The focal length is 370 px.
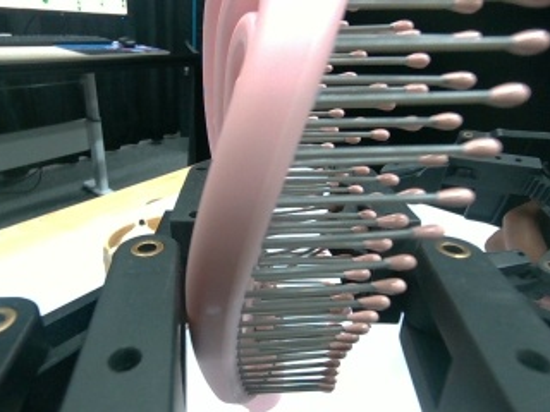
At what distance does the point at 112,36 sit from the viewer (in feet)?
5.88

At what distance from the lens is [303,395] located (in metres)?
0.26

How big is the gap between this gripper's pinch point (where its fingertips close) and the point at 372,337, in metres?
0.25

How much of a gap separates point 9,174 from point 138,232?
205.1 cm

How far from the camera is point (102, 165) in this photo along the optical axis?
1.77 m

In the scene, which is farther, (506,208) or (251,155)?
(506,208)

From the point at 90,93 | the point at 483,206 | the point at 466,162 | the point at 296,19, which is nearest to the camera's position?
the point at 296,19

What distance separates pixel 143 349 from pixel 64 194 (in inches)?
80.92

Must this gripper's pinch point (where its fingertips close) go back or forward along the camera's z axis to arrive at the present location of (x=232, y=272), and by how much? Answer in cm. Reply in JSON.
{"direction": "back", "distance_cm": 5.3}

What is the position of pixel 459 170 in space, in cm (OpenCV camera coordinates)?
(10.5, -2.0, 21.7)

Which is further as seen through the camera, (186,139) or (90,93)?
(186,139)

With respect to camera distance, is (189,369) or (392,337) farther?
(392,337)

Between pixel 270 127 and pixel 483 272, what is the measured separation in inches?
1.91

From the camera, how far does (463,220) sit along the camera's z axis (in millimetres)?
536

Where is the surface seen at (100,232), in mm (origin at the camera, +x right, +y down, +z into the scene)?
(-202, 31, 419)

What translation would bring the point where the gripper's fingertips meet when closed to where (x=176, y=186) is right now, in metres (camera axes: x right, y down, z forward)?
(-0.161, -0.033, 0.474)

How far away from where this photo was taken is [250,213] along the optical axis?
0.180 feet

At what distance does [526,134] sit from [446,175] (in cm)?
5.6

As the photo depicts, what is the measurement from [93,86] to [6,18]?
381 mm

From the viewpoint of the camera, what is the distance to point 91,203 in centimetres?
51.1

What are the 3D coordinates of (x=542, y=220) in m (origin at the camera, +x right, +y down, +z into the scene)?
(0.152, 0.008, 0.220)

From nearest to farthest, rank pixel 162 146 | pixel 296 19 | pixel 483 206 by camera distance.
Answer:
pixel 296 19 → pixel 483 206 → pixel 162 146

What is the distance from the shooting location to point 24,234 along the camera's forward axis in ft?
1.40

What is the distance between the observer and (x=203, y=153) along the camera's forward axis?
1.63 m

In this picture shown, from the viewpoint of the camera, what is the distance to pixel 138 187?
56.7cm

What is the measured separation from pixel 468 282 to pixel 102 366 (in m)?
0.06

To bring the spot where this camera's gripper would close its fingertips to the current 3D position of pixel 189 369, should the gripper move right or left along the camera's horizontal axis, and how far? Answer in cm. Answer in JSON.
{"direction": "left", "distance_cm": 6.6}
